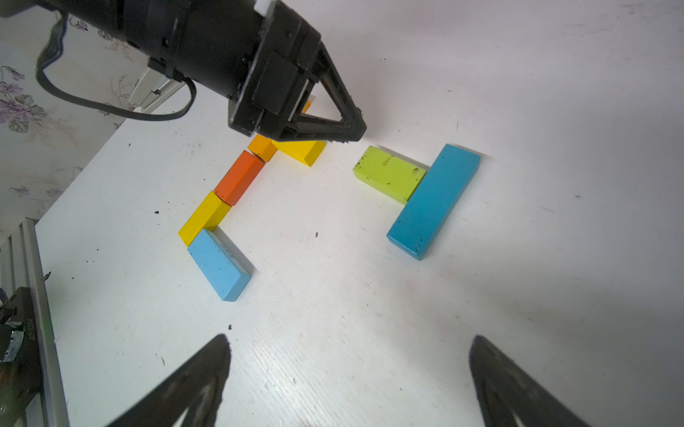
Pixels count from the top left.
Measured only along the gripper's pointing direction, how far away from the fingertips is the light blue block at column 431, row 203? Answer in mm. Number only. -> 108
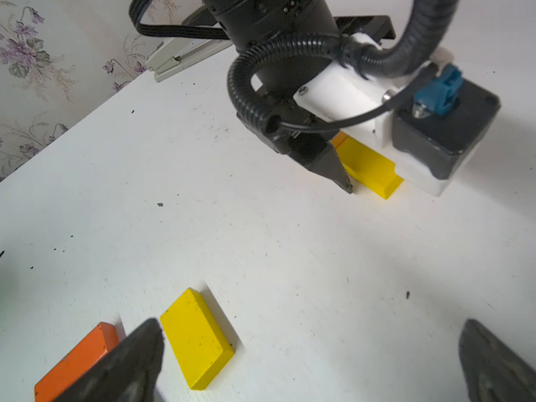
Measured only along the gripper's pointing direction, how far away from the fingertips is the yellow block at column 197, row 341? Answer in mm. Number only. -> 73
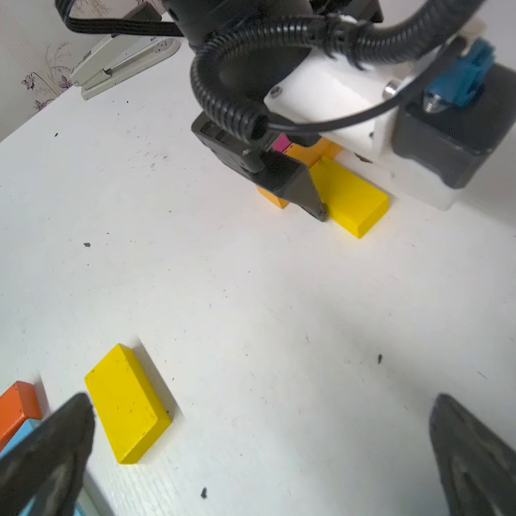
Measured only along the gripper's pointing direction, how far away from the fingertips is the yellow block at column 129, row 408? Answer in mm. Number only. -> 69
